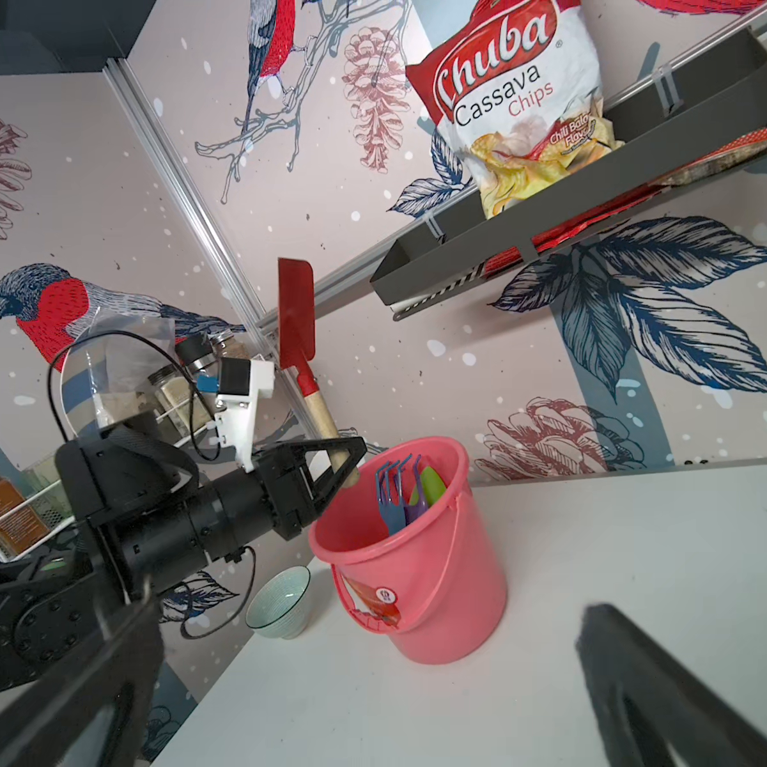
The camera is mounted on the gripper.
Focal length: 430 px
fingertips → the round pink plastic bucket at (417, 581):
37.2 cm
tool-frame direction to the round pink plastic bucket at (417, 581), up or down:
down
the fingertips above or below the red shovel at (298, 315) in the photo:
below
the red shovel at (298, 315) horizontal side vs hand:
left
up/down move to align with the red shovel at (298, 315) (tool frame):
3.8 cm down
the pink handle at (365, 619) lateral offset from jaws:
0.8 cm left
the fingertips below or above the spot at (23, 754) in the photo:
above
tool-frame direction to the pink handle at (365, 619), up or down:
down
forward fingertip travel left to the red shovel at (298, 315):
31.0 cm
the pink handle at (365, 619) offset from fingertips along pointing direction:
26.0 cm
